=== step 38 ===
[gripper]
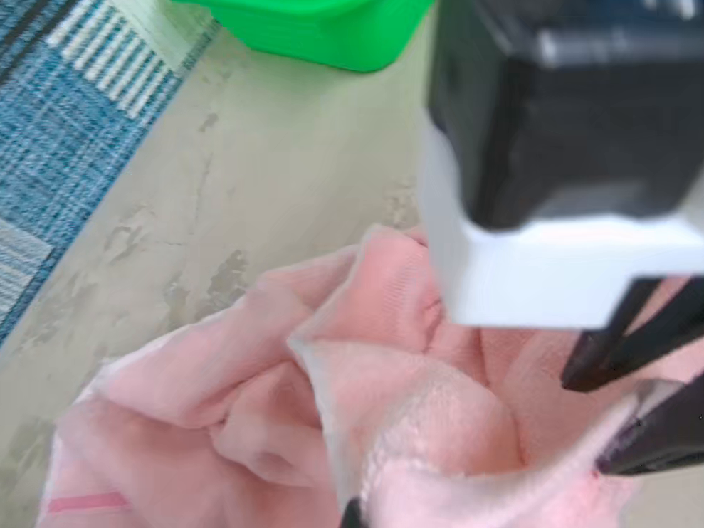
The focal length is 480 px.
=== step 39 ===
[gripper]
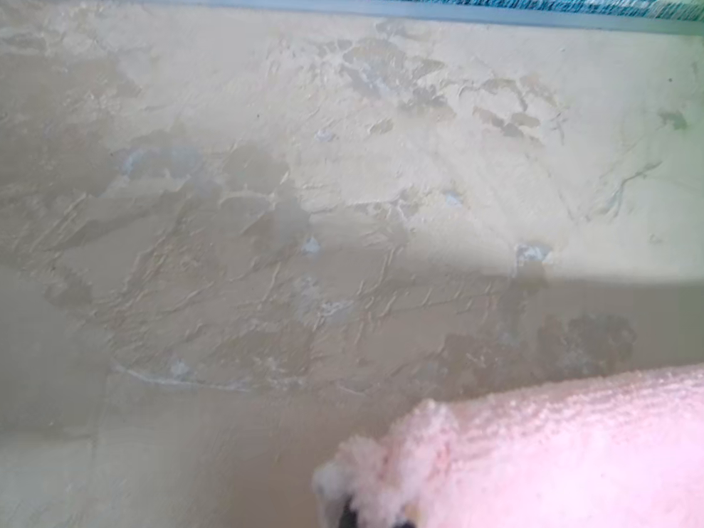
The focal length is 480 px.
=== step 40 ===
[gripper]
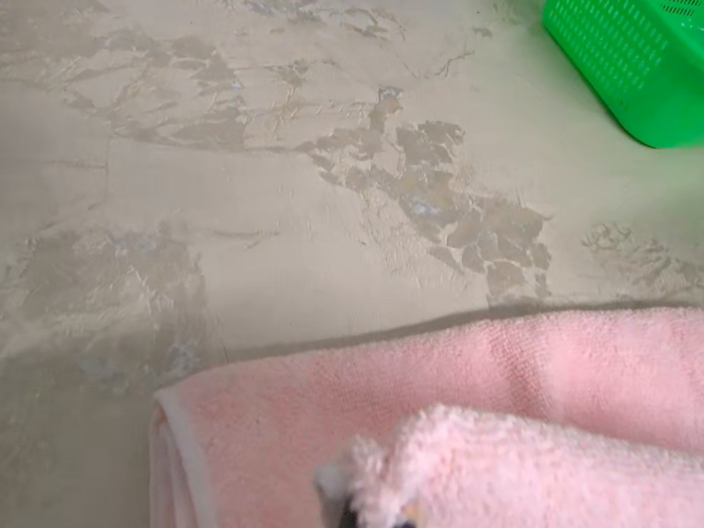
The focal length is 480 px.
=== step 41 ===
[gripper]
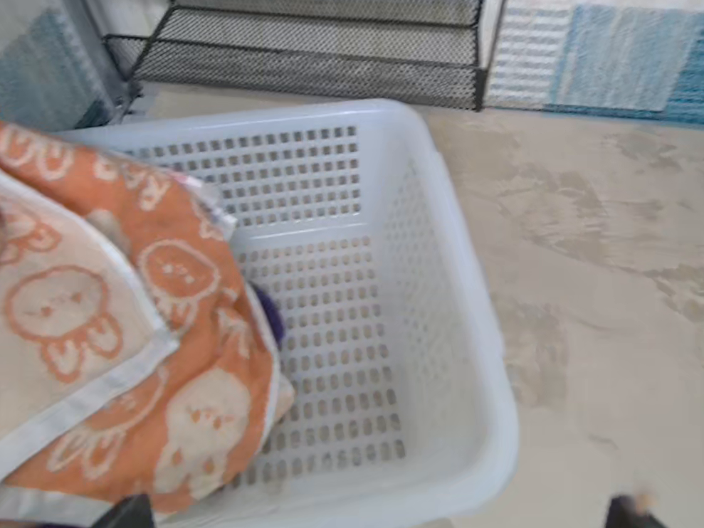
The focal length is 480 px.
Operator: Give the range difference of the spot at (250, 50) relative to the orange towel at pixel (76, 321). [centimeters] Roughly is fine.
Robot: ~24 cm
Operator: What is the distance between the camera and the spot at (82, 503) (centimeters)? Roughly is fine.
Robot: ~27 cm
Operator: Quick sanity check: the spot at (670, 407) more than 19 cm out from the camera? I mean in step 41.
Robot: Yes
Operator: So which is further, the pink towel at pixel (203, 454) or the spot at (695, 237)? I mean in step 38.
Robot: The pink towel at pixel (203, 454)
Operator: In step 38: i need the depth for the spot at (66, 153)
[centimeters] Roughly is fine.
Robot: ~47 cm
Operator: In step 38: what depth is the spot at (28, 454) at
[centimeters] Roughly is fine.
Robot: ~38 cm
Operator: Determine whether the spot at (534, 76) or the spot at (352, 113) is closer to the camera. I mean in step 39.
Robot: The spot at (352, 113)
